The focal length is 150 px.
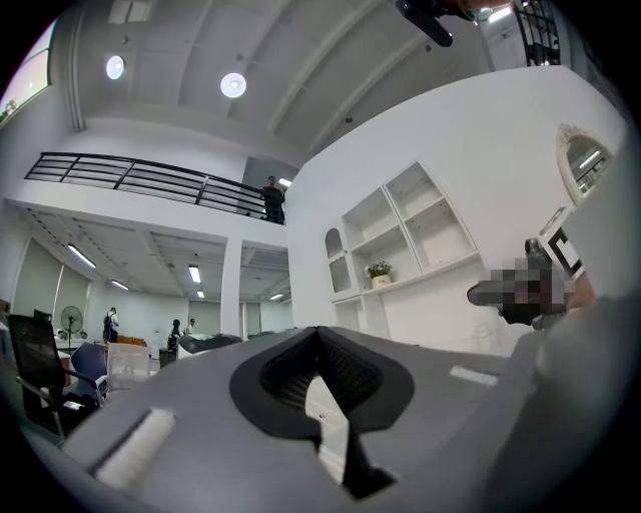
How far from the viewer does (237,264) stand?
6.354 ft

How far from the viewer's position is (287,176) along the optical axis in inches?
161.63

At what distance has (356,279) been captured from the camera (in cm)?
98.6

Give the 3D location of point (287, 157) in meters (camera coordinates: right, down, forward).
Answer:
(-0.818, -2.731, 3.826)

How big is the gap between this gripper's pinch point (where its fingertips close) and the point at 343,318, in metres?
1.116

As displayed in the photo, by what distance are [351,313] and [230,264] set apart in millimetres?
1636

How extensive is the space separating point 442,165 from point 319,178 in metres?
1.614

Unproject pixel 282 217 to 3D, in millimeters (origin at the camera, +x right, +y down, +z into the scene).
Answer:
(-685, -731, 2967)

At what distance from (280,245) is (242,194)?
4.340 feet

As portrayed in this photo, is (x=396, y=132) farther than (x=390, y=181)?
Yes

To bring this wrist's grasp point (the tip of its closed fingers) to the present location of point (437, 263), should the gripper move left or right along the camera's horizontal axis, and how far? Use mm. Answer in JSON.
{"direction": "right", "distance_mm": 746}

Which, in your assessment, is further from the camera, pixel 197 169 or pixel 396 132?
pixel 197 169

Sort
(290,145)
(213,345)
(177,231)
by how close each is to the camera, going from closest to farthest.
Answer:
1. (213,345)
2. (177,231)
3. (290,145)

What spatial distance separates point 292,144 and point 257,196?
2.744 m

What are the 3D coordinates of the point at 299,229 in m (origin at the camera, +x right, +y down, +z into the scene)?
(-0.262, -0.374, 2.307)

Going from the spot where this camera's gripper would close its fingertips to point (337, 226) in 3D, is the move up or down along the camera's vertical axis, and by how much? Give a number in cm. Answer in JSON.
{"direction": "up", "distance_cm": 27.7}

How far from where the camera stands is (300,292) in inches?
79.10

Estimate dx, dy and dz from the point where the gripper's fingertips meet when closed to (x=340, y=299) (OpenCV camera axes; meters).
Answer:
(0.161, 0.277, 0.964)

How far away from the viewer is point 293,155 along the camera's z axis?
403.9 cm

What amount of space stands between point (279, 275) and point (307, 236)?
2.557 m

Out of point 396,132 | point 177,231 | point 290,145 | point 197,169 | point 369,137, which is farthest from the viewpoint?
point 290,145

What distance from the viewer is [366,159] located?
4.680ft

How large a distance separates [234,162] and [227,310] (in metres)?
3.362

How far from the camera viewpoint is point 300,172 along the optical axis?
106.61 inches

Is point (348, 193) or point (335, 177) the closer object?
point (348, 193)

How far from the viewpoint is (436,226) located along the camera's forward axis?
32.64 inches

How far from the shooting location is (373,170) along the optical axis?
1.335 meters
